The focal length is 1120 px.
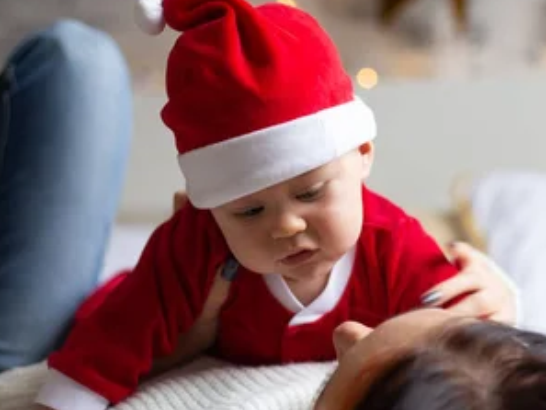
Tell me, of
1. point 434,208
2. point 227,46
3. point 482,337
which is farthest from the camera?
point 434,208

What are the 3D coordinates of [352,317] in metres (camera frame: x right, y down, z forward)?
(0.07, 0.11, 1.05)

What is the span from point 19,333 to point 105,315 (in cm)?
28

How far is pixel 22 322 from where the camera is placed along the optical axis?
4.16 ft

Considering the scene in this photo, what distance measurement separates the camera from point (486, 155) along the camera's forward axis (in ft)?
7.04

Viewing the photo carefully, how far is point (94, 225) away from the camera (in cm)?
132

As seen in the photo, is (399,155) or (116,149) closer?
(116,149)

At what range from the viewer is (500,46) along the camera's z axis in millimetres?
2434

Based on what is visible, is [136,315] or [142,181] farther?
[142,181]

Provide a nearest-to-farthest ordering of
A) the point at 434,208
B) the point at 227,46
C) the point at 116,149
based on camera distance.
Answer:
1. the point at 227,46
2. the point at 116,149
3. the point at 434,208

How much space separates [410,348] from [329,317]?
302 millimetres

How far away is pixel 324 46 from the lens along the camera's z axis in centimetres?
98

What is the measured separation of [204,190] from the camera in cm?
96

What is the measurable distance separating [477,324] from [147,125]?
150 centimetres

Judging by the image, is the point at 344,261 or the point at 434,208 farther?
the point at 434,208

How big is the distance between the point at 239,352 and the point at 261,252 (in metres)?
0.16

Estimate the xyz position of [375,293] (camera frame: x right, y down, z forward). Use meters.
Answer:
(0.10, 0.08, 1.06)

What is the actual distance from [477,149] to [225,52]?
1.31 m

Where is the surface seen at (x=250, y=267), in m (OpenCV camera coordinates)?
(-0.02, 0.06, 0.99)

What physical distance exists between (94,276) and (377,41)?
1274mm

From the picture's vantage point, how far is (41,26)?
8.26 ft

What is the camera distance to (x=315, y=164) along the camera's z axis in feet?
3.10

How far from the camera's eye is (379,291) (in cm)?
106
